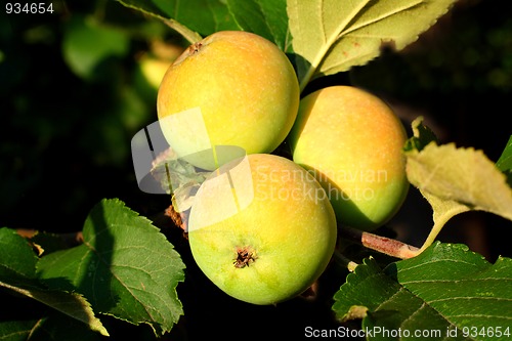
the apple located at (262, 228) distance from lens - 0.37 meters
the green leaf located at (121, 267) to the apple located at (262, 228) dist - 0.07 meters
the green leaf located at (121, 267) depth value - 0.41 meters
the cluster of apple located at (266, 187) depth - 0.38 meters
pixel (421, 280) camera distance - 0.39 meters
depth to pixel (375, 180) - 0.40 meters
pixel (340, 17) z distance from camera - 0.43 meters
